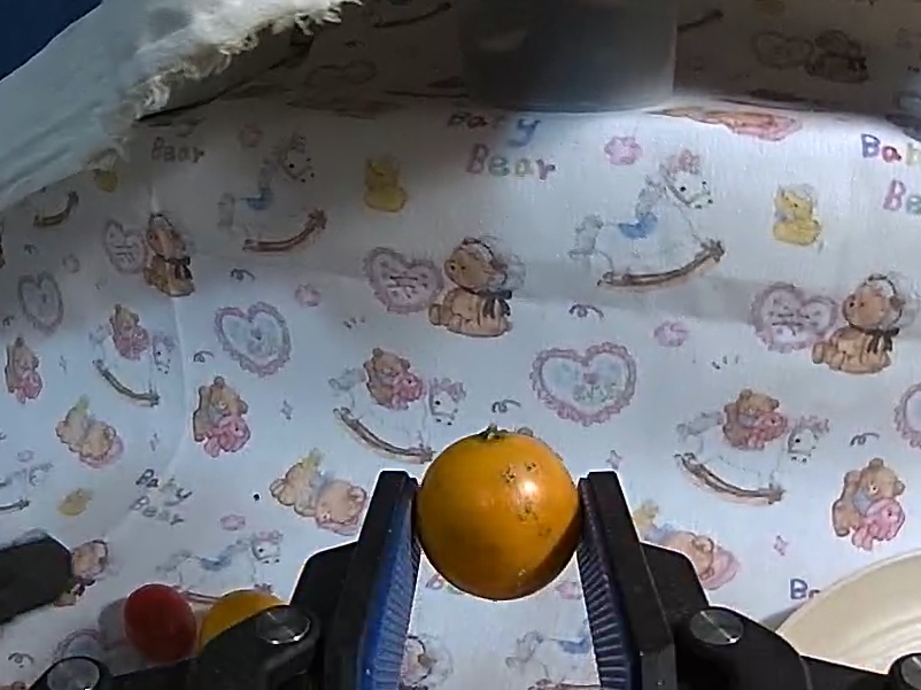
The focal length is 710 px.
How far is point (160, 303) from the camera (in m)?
0.276
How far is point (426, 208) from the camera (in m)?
0.226
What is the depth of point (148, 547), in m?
0.235
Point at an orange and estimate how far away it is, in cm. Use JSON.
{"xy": [494, 506], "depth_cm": 10.6}
